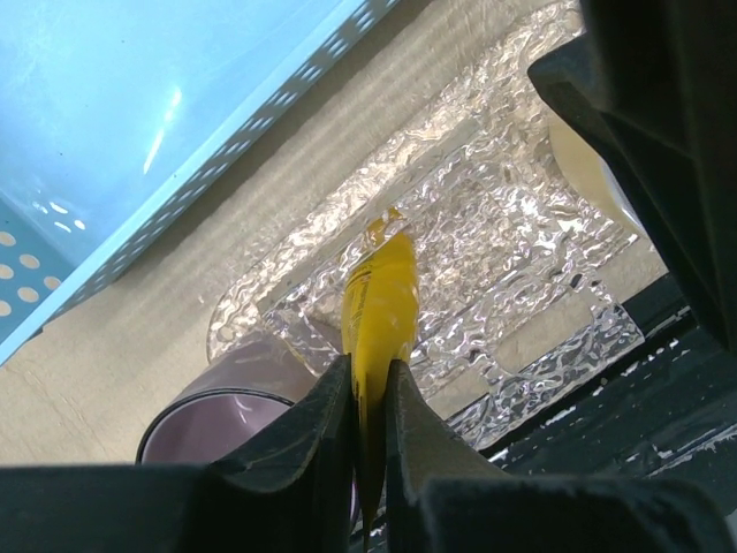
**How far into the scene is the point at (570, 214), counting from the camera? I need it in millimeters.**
About 240 millimeters

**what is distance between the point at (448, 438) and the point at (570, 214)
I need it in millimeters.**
About 189 millimeters

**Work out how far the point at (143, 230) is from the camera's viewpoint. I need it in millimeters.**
About 190 millimeters

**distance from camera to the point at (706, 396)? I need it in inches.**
About 10.0 inches

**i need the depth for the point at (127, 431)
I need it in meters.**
About 0.304 meters

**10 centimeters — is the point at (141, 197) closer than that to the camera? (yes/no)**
No

